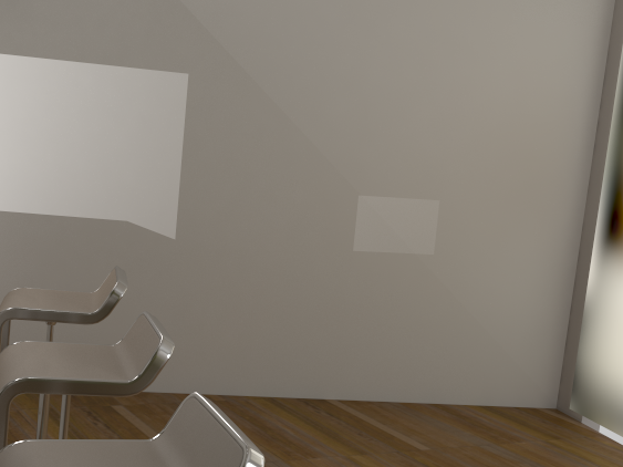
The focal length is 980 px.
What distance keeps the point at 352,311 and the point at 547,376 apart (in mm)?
1257

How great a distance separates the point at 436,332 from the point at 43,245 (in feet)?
7.20

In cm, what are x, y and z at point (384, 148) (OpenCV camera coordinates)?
(38, -45, 527)

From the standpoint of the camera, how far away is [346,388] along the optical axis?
538cm

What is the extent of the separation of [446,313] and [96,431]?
2121 millimetres

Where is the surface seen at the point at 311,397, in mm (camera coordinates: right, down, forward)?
(-2, 888, 5324)

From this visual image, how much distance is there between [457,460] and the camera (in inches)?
180

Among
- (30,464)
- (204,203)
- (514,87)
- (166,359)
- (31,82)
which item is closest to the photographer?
(30,464)

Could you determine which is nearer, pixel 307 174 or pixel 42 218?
pixel 42 218

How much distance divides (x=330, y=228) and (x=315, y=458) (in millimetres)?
1361

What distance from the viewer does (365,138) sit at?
17.2ft

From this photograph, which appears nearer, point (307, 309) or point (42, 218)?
point (42, 218)

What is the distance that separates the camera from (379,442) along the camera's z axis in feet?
15.4

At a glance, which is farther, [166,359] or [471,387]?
[471,387]

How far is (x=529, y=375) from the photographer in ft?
18.8

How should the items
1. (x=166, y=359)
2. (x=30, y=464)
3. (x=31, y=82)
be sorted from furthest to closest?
(x=31, y=82) → (x=166, y=359) → (x=30, y=464)

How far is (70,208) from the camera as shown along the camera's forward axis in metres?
4.80

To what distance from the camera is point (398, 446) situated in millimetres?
4677

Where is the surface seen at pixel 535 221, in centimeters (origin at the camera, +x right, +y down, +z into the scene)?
(123, -6, 560)

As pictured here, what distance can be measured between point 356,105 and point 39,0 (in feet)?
5.59

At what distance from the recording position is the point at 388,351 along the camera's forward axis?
214 inches

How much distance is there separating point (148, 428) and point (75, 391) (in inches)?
83.4

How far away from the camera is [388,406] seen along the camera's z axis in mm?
5368
